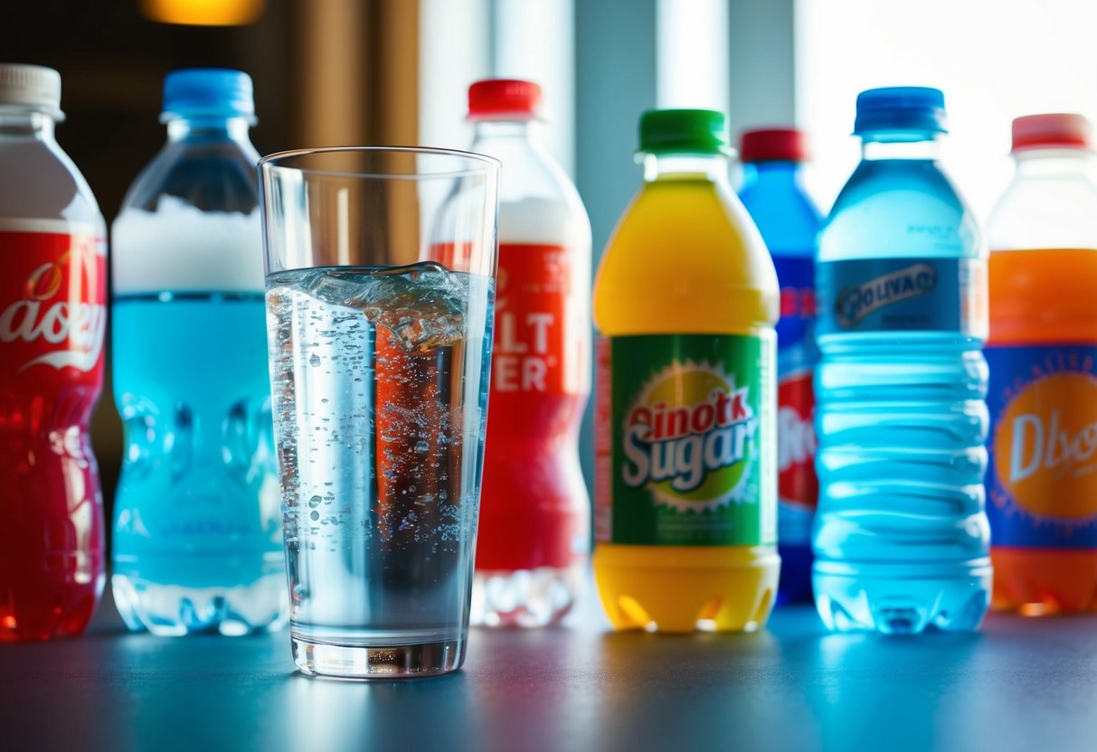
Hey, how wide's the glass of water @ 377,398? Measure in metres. It's about 0.064 metres across.
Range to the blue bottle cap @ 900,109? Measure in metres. I'd estimate 0.760 metres.
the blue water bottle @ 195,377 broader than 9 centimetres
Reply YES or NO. NO
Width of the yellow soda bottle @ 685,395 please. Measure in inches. It measures about 2.5 inches.
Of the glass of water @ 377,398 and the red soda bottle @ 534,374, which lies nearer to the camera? That's the glass of water.
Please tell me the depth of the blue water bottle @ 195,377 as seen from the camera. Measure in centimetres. Looks like 76.6 centimetres.
